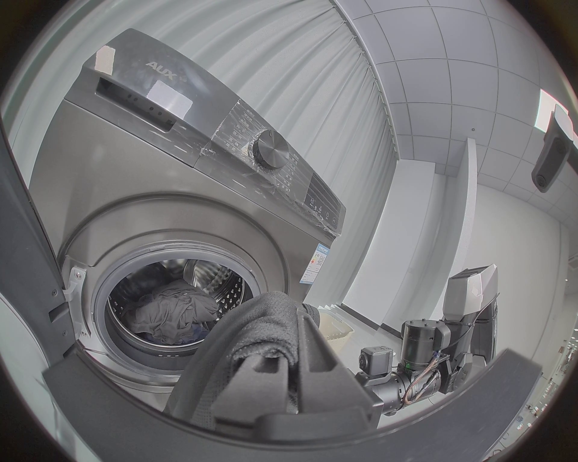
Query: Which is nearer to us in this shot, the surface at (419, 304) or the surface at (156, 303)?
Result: the surface at (156, 303)
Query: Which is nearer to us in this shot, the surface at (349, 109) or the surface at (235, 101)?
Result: the surface at (235, 101)
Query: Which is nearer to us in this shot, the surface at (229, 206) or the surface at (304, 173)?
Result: the surface at (229, 206)
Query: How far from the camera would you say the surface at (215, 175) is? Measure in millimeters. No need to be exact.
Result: 187 millimeters
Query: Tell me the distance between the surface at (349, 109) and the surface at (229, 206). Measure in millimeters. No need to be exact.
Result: 1550 millimeters
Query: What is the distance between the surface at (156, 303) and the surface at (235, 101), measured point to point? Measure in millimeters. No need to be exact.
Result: 482 millimeters
